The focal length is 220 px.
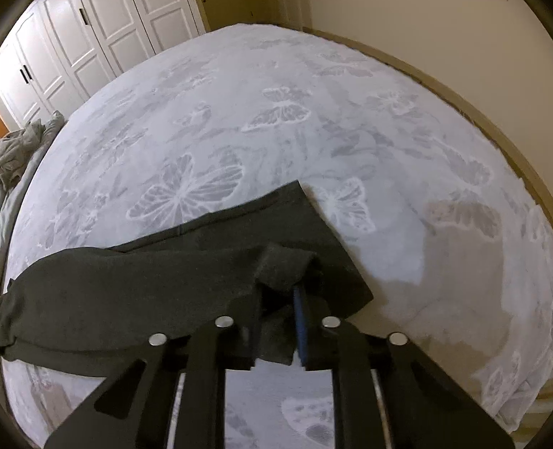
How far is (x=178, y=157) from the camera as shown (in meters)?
0.25

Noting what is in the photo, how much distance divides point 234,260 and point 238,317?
0.260 feet

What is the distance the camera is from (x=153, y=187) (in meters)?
0.23

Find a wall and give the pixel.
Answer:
[439, 43]

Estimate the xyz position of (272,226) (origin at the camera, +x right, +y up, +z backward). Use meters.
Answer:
(-0.003, -0.001, -0.175)

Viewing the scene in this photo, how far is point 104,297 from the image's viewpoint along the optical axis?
0.16 metres

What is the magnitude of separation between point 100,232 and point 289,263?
25.1cm

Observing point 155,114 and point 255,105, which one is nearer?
point 255,105

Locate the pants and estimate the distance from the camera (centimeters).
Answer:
[135,287], 16.1 centimeters

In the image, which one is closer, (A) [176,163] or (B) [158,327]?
(B) [158,327]

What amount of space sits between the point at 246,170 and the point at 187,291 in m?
0.13

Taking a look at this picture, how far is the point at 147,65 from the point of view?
2.415 ft

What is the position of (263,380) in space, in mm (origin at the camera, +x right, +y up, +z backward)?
(-8, -104, -119)

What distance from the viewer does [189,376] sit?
48 millimetres

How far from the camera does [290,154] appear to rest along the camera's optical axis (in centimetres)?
21.4

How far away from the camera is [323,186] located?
18.8 centimetres

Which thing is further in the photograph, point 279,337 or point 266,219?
point 266,219

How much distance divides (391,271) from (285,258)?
0.08m

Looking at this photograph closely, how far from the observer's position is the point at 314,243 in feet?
0.52
